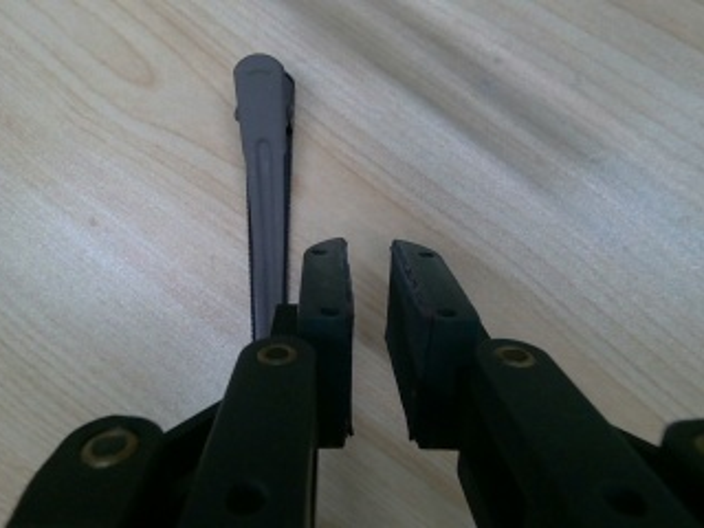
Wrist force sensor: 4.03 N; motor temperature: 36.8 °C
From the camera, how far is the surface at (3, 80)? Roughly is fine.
0.13 m
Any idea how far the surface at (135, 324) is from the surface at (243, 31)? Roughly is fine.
0.08 m
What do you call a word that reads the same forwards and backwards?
A word that reads the same in both directions is called a palindrome.
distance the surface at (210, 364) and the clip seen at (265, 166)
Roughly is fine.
0.05 m
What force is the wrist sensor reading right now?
4.03 N
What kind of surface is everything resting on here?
A light wood-look surface
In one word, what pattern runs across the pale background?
Woodgrain
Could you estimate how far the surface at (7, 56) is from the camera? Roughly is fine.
0.13 m
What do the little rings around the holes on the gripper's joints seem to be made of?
Brass-coloured metal
